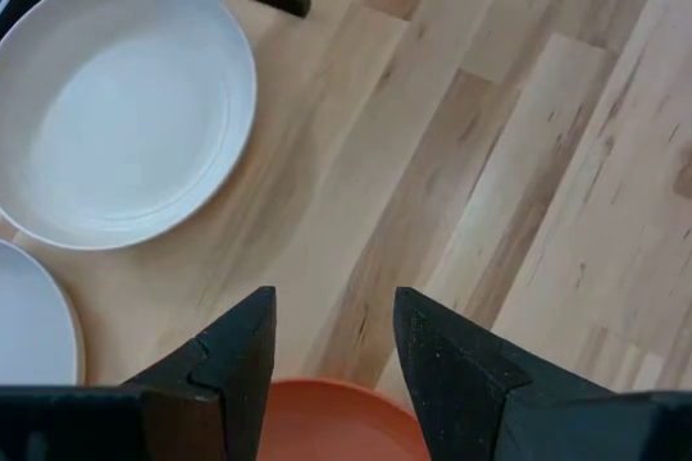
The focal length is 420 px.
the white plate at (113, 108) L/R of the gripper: Left
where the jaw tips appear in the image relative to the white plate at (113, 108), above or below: Below
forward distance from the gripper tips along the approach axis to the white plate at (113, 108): 9in
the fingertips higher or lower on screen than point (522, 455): Higher
